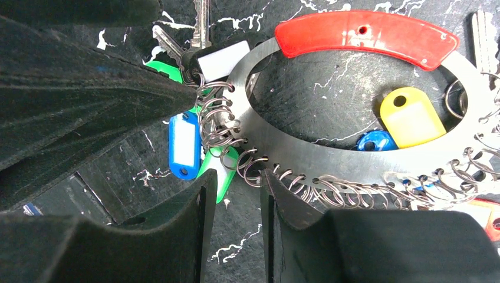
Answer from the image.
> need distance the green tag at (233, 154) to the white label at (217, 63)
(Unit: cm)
5.4 cm
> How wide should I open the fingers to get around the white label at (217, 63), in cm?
1.3 cm
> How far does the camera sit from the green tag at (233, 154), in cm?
15.7 cm
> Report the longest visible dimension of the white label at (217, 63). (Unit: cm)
2.7 cm
